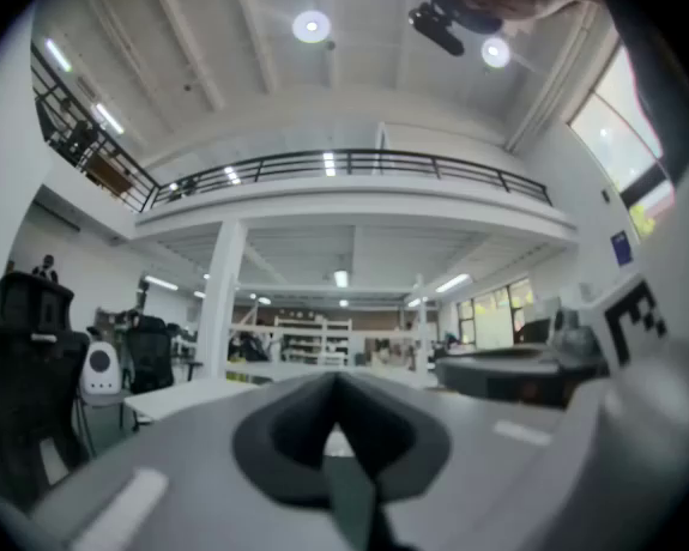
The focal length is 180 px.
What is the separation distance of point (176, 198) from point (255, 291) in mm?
2958

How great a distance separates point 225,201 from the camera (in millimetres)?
1949

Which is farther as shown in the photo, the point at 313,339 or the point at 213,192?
the point at 313,339

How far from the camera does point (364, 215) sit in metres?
1.880

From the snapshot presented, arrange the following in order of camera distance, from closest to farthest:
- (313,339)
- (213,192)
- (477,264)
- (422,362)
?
1. (422,362)
2. (213,192)
3. (477,264)
4. (313,339)

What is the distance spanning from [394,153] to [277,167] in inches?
71.18

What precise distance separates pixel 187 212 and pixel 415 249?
3.686 m

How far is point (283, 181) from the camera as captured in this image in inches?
75.11

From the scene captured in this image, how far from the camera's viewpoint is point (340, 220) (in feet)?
6.522

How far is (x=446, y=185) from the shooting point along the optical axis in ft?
6.092

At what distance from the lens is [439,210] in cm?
185.0

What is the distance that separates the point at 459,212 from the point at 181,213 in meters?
3.650

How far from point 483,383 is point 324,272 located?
13.473 ft

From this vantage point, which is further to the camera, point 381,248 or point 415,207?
point 381,248

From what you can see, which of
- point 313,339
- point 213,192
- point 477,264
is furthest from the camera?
point 313,339

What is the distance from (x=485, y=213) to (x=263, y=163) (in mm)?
3190

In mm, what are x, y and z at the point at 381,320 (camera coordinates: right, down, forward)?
(1420, 1701, 6693)

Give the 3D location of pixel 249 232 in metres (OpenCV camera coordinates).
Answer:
(-1.494, -0.690, 2.628)

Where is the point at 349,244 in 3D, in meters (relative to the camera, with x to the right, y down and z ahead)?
(0.082, -0.511, 2.998)

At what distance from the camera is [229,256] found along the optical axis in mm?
1755

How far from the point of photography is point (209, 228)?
202.0 centimetres

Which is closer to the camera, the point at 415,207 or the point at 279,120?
the point at 415,207

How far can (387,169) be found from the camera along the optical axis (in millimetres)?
2353
